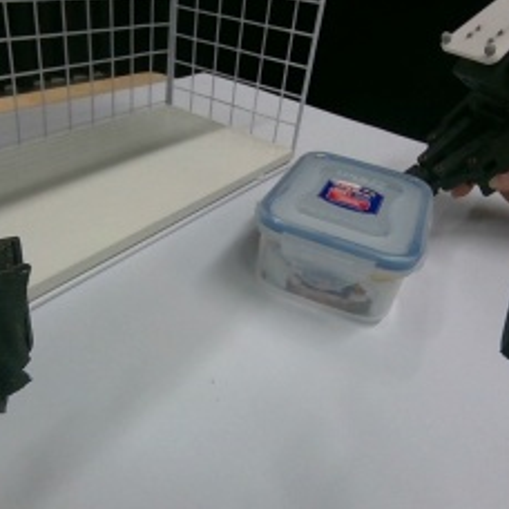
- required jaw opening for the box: 9.2 centimetres
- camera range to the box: 28.0 centimetres
